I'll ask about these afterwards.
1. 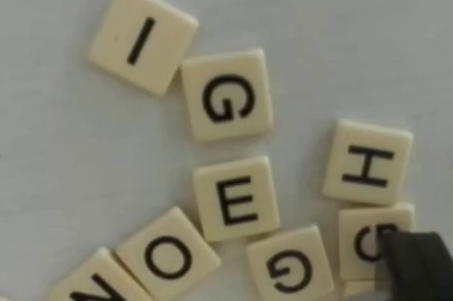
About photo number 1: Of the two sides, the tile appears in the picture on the left.
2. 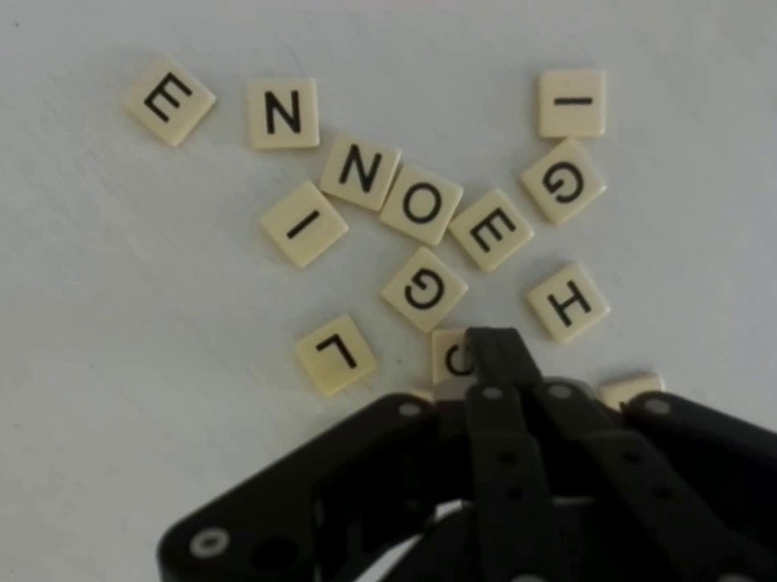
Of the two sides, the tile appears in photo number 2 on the left.
